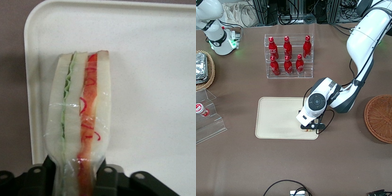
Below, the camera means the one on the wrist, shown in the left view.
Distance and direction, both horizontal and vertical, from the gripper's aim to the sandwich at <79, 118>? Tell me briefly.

0.003 m right and 0.039 m up, then it's aligned.

